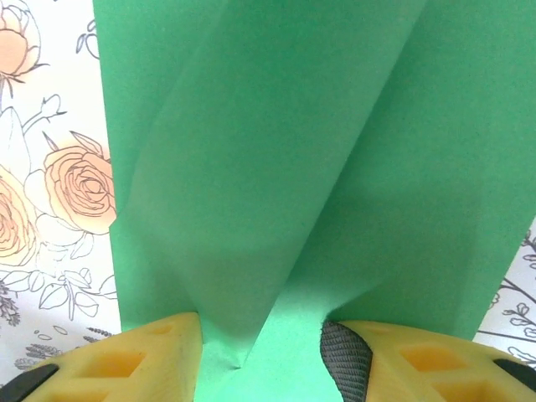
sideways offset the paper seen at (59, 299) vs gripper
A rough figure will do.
Seen from the wrist camera, the paper seen at (59, 299) is offset from the fingertips by 73 mm left.
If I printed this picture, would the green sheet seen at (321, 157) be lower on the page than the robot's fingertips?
No.
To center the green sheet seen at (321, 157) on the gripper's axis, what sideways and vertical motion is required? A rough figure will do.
The horizontal and vertical correction to target the green sheet is 9 mm right and 51 mm up.
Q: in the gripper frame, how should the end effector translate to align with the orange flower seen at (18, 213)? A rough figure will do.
Getting the TCP in line with the orange flower seen at (18, 213) takes 78 mm left and 27 mm up.
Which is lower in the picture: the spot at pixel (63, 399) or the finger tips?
In the picture, the spot at pixel (63, 399) appears lower than the finger tips.
